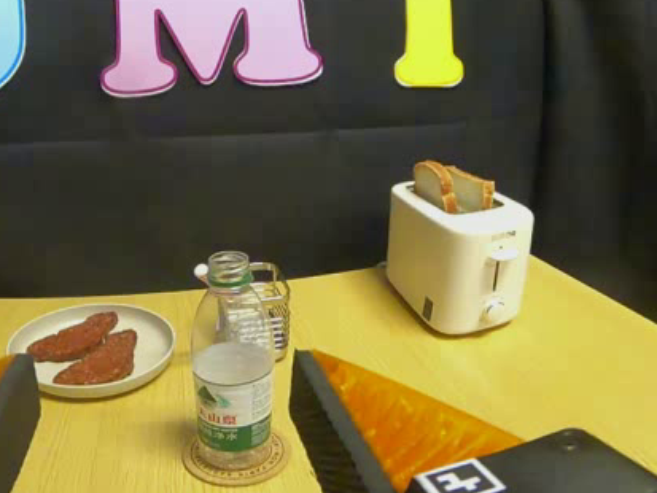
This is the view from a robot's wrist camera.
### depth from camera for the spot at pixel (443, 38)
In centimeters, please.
Roughly 86.3 cm from the viewpoint.

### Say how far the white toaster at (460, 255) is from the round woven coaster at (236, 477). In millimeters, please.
Around 347 mm.

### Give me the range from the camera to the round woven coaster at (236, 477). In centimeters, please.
39.4 cm, roughly.

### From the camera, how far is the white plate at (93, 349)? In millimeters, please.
I'd estimate 546 mm.

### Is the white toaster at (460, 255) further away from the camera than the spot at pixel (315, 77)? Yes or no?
No

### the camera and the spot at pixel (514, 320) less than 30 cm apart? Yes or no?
No

